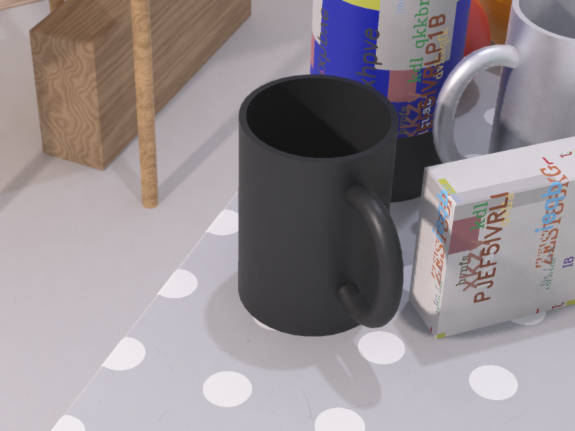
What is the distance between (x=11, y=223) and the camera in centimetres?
202.2

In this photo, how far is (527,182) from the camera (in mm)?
508

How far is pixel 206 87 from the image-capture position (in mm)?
2373

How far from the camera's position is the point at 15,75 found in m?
2.390

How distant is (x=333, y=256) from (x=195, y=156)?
5.544 feet

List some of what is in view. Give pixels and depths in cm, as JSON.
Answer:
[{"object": "mug", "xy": [318, 206], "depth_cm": 49.6}]

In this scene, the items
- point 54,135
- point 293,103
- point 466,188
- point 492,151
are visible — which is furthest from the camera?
point 54,135

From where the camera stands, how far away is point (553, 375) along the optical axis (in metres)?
0.526

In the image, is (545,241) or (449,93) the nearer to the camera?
(545,241)

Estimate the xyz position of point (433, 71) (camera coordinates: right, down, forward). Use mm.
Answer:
(69, -68, 578)

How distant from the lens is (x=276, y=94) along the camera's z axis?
20.90 inches

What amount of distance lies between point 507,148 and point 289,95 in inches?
4.77

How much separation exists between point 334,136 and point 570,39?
0.113m

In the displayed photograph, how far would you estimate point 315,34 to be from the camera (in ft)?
1.937

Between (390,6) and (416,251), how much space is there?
112 millimetres

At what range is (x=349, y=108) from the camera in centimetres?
53.8

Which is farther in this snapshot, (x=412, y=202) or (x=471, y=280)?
(x=412, y=202)

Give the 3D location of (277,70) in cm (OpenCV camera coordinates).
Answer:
(-1.9, -29.1, 243.4)
